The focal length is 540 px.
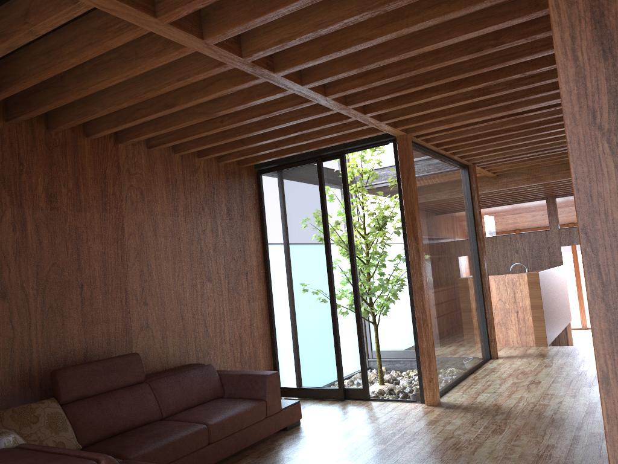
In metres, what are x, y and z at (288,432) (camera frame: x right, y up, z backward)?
(-0.23, -1.50, -4.09)

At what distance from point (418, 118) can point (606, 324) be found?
3.99 meters

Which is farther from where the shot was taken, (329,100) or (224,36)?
(329,100)

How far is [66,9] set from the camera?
2.09m

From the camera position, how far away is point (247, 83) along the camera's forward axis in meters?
3.06

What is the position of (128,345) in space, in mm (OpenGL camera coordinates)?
(-1375, -801, -3894)

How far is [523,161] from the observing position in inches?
258

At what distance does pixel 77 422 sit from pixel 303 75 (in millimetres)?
2427

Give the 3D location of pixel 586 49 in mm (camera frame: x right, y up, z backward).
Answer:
(235, 161, -467)

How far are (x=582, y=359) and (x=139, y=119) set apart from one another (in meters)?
5.01

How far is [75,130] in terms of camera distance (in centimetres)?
373

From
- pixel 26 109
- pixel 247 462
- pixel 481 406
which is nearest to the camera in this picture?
pixel 26 109

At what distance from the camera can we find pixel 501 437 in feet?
11.5

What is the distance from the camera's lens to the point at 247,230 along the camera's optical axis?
523 cm

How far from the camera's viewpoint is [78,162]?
3723 mm

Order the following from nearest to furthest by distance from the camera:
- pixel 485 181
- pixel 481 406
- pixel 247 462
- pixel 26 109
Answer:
pixel 26 109 < pixel 247 462 < pixel 481 406 < pixel 485 181

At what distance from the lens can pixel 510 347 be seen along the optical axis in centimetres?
689

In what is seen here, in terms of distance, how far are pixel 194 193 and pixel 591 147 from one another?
4402 mm

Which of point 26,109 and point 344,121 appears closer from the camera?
point 26,109

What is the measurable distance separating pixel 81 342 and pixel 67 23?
6.72ft

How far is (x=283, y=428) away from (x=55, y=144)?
8.64 ft

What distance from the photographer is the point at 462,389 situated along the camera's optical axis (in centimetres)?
491

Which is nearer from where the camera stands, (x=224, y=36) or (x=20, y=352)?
(x=224, y=36)
